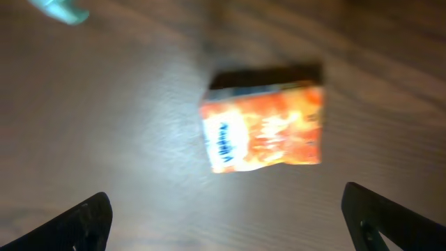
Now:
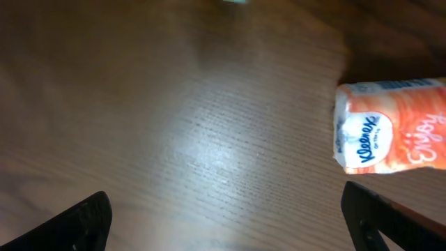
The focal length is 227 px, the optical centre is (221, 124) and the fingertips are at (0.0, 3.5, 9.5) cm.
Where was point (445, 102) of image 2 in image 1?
[279, 107]
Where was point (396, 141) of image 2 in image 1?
[250, 143]
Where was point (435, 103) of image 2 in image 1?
[273, 107]
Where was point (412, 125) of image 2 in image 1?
[259, 128]
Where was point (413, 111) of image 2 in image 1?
[258, 116]
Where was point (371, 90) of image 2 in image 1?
[219, 98]
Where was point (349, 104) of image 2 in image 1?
[202, 111]
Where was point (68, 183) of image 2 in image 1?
out of view
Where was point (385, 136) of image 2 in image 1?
[240, 138]
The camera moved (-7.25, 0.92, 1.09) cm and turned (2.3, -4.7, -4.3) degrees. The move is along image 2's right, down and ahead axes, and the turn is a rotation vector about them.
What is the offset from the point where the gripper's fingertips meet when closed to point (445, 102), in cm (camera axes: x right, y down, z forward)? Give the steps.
In image 1: (279, 107)
Lens distortion: small
Corrected for the turn = (279, 107) rotated by (-2.3, 4.7, 4.3) degrees = (300, 121)
Shift in x = 300 - 445 = -145 px
Pixels from centre = 300 - 221 = 79 px
Depth = (focal length * move right - pixels from centre * move ahead) / shift = (227 * (-7.25) - 79 * 1.09) / (-145) = (-1645.75 - 86.11) / (-145) = -1731.86 / (-145) = 11.9 cm
Right of the camera ≈ 11.9 cm
Down from the camera ≈ -1.2 cm
Offset = (right, down, depth) - fingertips = (11.9, -1.2, 11.9) - (0.0, 3.5, 9.5) = (11.9, -4.7, 2.4) cm
If I closed now, would that point be between the fingertips? no
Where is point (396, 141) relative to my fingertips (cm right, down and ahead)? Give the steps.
In image 1: (250, 143)
Lens distortion: small
Corrected for the turn = (250, 143) rotated by (-2.3, 4.7, 4.3) degrees = (267, 155)
Shift in x = 267 - 396 = -129 px
Pixels from centre = 267 - 221 = 46 px
Depth = (focal length * move right - pixels from centre * move ahead) / shift = (227 * (-7.25) - 46 * 1.09) / (-129) = (-1645.75 - 50.14) / (-129) = -1695.89 / (-129) = 13.1 cm
Right of the camera ≈ 10.3 cm
Down from the camera ≈ 1.0 cm
Offset = (right, down, depth) - fingertips = (10.3, 1.0, 13.1) - (0.0, 3.5, 9.5) = (10.3, -2.5, 3.6) cm
If I closed now, would that point be between the fingertips? no
